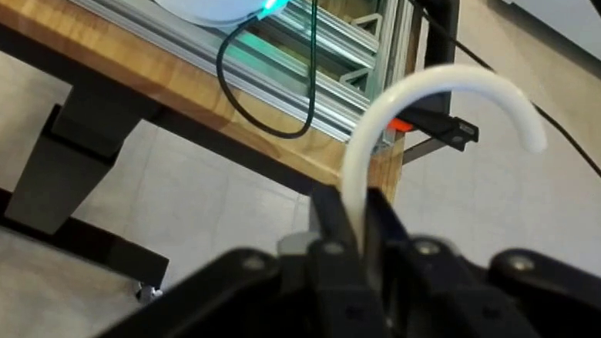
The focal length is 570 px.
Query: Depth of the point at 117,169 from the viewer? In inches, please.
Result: 55.1
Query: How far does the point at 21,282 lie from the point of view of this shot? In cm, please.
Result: 120.5
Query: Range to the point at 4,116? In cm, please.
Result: 128.9
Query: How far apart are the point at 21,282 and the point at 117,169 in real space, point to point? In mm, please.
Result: 351
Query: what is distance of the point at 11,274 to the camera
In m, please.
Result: 1.198
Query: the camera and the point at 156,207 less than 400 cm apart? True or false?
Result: true
